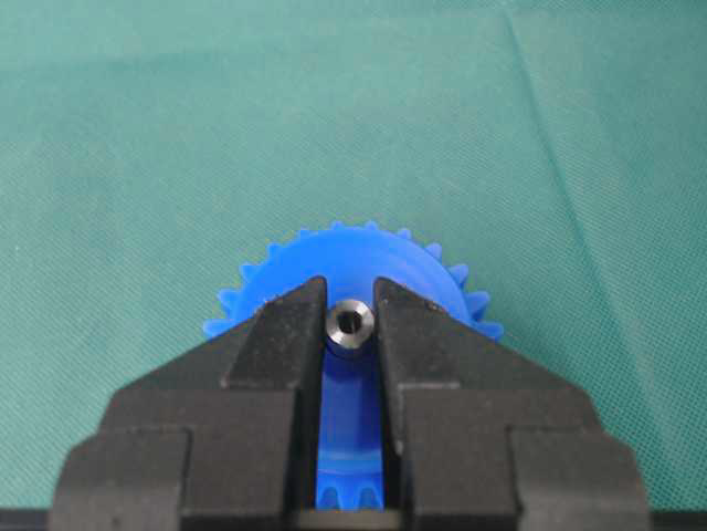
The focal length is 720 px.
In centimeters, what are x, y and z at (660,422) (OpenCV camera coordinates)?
(8.8, 4.1, 20.4)

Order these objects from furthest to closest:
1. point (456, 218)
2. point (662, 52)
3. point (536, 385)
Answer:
point (662, 52), point (456, 218), point (536, 385)

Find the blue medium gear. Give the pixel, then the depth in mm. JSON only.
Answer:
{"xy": [363, 260], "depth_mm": 182}

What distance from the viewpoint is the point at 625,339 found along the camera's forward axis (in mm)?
216

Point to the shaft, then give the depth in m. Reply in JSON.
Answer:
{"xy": [350, 329], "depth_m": 0.153}

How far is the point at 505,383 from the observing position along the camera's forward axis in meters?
0.097

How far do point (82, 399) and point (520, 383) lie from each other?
15.4cm

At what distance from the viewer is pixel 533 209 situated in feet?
0.785

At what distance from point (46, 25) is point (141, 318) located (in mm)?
138

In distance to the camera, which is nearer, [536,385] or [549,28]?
[536,385]

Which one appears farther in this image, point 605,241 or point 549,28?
point 549,28

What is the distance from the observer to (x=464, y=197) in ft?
0.794

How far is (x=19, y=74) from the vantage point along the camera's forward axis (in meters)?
0.271

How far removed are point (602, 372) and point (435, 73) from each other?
0.414 feet

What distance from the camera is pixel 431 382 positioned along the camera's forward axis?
0.098 metres

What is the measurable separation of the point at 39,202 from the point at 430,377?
0.190m

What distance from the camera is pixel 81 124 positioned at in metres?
0.260

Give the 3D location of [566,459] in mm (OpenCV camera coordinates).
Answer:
(24, 20, 79)

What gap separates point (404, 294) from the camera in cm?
13.8
